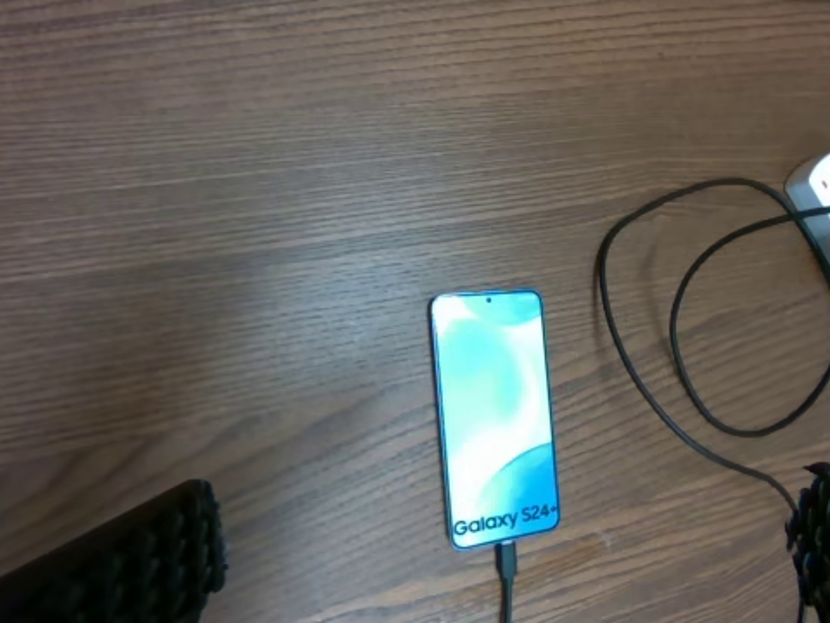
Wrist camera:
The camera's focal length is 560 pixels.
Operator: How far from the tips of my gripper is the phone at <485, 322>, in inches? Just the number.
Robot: 10.4
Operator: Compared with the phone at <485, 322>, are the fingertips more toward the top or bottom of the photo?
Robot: bottom
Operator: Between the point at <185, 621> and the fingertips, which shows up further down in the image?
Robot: the point at <185, 621>
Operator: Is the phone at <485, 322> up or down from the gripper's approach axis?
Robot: down
